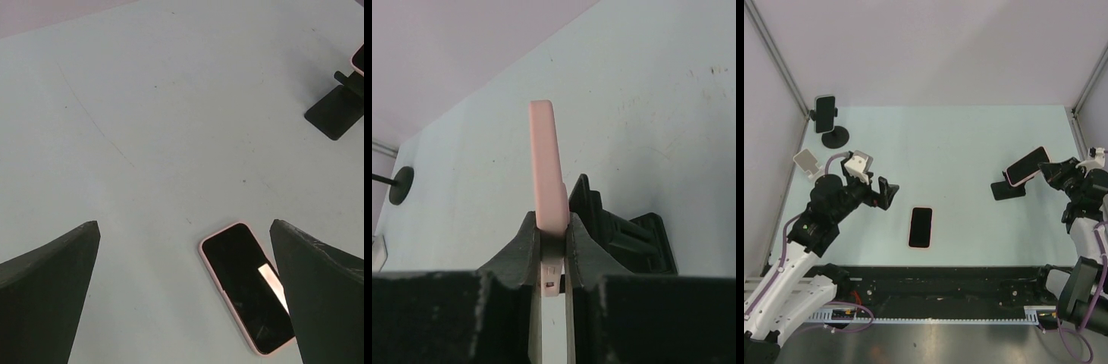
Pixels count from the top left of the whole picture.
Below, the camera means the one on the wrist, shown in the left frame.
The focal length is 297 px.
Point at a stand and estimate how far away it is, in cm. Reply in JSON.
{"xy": [340, 112], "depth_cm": 50.9}
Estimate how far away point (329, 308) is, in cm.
8.7
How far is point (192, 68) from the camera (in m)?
0.540
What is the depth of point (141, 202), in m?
0.411
